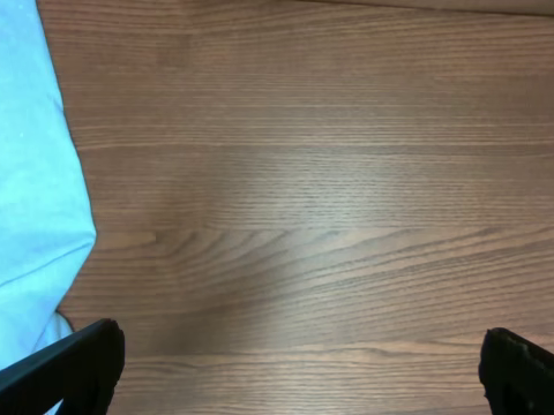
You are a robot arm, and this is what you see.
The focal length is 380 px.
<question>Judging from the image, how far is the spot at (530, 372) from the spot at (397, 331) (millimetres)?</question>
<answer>approximately 342 mm</answer>
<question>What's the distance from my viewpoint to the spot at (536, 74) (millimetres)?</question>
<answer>approximately 423 mm</answer>
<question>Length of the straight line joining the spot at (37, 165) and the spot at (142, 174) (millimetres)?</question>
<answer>approximately 98 mm</answer>
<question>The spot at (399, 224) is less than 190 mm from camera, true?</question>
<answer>no</answer>
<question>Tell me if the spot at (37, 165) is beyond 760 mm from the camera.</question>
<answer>no</answer>
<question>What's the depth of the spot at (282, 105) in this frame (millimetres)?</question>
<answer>approximately 405 mm</answer>
